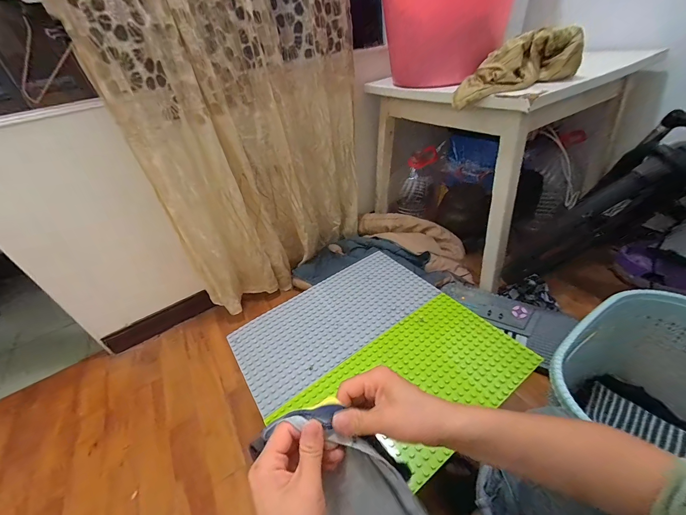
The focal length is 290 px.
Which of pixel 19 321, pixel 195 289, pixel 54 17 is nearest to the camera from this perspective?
pixel 54 17

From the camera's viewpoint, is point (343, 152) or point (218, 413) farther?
point (343, 152)

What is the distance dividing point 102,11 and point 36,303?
1288mm

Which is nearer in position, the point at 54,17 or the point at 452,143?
the point at 54,17

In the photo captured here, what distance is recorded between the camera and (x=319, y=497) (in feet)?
0.816

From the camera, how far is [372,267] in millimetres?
865

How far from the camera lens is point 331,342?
2.227ft

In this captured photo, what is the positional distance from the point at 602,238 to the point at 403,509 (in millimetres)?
1221

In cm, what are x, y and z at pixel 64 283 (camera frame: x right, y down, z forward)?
(-86.1, 7.9, 90.3)

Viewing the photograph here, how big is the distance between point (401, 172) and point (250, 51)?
69.3cm

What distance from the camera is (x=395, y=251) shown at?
1188 mm

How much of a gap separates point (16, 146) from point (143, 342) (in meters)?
0.727

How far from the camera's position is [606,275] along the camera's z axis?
45.48 inches

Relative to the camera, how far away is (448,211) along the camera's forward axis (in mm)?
1374

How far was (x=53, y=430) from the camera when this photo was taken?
35.91 inches

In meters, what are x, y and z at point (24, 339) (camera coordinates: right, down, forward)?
(-1.301, 0.335, 1.194)

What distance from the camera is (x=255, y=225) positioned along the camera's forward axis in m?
1.065

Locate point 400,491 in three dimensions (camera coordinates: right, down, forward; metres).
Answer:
(0.058, 0.235, 0.294)

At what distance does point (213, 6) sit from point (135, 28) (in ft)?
0.693

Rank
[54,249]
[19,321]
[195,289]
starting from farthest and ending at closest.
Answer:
[19,321], [195,289], [54,249]

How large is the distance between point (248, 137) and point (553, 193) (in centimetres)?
120.4

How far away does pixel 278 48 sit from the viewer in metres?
0.855

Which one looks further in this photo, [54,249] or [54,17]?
[54,249]
